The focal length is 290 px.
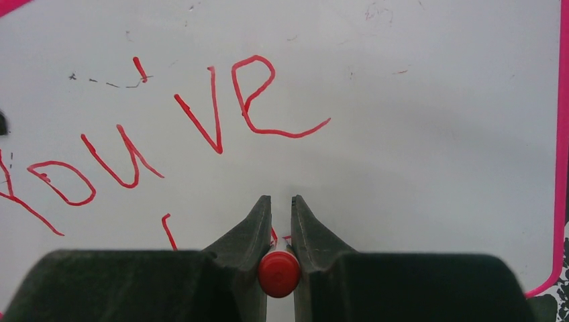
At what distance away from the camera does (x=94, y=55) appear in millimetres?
142

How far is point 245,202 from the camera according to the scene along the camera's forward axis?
18.0 cm

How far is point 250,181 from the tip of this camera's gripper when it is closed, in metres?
0.028

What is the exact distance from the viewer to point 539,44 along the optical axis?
134 millimetres

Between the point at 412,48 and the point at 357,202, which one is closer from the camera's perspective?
the point at 412,48

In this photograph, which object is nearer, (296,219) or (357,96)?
(296,219)

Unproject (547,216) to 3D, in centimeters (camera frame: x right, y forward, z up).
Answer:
(16.8, 18.4, -3.3)

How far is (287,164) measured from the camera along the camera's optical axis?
0.547 feet

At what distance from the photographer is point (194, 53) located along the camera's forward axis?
0.140m

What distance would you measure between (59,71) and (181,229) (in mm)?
111

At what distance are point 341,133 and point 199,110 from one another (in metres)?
0.077

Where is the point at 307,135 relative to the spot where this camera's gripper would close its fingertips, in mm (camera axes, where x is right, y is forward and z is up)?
(20, 9, 33)

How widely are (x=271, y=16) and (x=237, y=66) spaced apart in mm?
28

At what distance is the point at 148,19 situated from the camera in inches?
5.27

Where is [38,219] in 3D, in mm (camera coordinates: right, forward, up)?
(-163, 190, -36)

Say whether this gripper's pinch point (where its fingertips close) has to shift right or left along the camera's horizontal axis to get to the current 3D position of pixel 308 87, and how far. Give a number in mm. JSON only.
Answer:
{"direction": "right", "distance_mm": 20}

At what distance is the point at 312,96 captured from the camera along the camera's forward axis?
14.9 centimetres

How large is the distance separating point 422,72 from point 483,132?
5.1 centimetres

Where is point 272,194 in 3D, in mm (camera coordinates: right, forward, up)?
(-8, 176, -19)

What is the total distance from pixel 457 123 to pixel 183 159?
152mm

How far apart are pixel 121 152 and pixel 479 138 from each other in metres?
0.200

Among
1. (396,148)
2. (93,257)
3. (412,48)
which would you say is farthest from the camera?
(396,148)

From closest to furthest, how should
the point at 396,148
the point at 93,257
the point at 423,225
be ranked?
the point at 93,257 < the point at 396,148 < the point at 423,225

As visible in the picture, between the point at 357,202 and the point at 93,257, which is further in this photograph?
the point at 357,202

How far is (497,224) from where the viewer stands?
187mm

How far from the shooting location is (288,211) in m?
0.182

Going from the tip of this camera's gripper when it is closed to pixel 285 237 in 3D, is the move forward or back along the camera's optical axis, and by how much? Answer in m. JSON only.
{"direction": "forward", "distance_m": 0.044}
